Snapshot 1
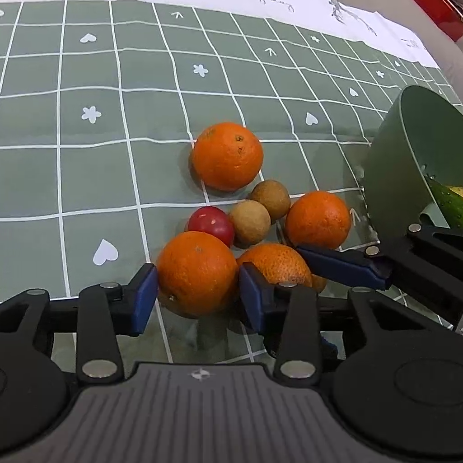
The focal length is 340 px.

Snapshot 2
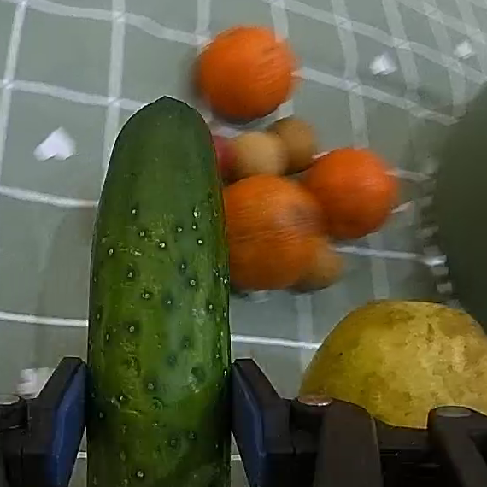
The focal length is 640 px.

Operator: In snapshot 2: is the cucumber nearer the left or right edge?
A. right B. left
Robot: B. left
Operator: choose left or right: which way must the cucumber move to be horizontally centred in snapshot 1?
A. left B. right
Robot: A. left
